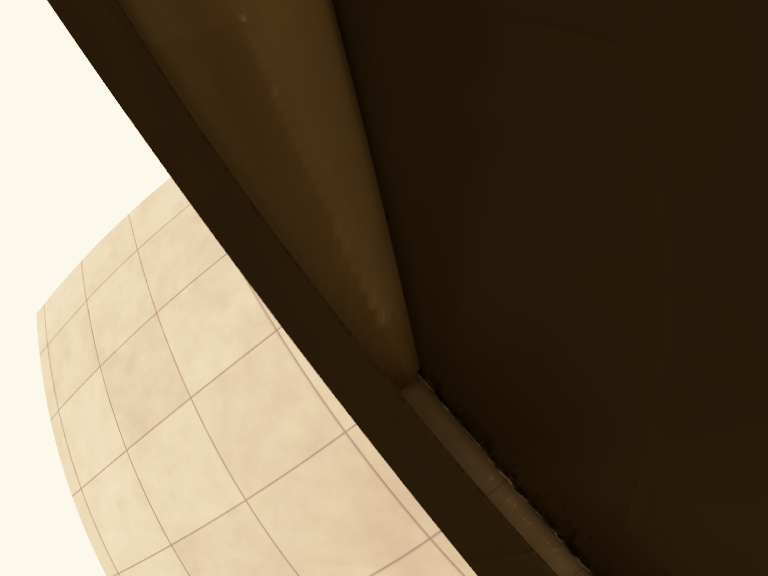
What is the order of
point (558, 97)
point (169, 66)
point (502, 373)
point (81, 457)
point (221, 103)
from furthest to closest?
point (81, 457)
point (502, 373)
point (221, 103)
point (169, 66)
point (558, 97)

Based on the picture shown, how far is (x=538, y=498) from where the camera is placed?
2.017ft

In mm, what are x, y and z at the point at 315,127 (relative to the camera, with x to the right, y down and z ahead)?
(-37, -88, 178)

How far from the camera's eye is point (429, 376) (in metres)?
0.84

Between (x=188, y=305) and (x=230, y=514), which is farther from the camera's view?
(x=188, y=305)

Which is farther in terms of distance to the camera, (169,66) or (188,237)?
(188,237)

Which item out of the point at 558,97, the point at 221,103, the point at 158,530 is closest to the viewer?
the point at 558,97

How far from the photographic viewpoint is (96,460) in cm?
100.0

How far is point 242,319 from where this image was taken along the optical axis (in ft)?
3.79

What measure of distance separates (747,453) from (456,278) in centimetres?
20.1

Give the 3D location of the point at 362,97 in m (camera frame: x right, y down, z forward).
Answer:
(-0.012, -0.103, 0.173)

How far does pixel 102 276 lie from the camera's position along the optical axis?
1.36m

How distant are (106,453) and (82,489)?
0.883ft

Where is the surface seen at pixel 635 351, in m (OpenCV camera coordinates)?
(0.096, 0.024, 0.111)

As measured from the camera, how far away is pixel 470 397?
1.701 feet

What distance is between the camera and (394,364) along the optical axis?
27.46 inches

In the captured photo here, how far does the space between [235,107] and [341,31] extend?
6.2 cm

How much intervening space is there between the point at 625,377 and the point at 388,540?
38.21 inches

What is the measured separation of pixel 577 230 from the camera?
4.14 inches

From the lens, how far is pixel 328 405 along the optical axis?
1.00 m

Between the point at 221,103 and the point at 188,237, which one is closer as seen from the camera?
the point at 221,103

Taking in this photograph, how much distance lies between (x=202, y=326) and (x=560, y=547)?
1376mm
